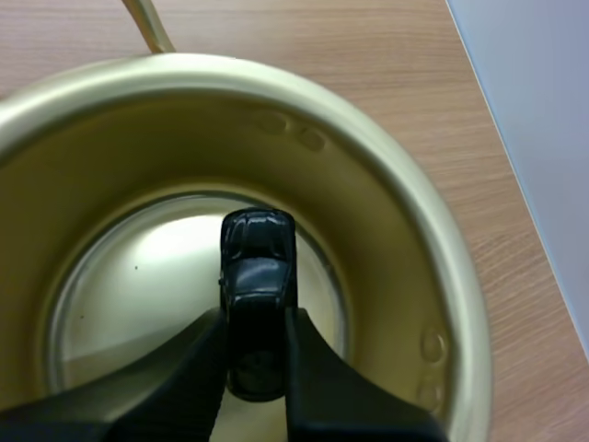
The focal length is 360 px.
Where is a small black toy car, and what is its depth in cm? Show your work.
Location: (259, 277)
Endpoints: (256, 208), (262, 398)
Size in the image = √((262 − 256)² + (398 − 208)²) = 190 px
Actual size ≈ 6.3 cm
Depth = focal length × actual size ÷ size in the image = 360 × 6.3 ÷ 190 = 11.9 cm
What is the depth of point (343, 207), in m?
0.143
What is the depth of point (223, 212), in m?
0.167
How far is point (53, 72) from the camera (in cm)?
16.9
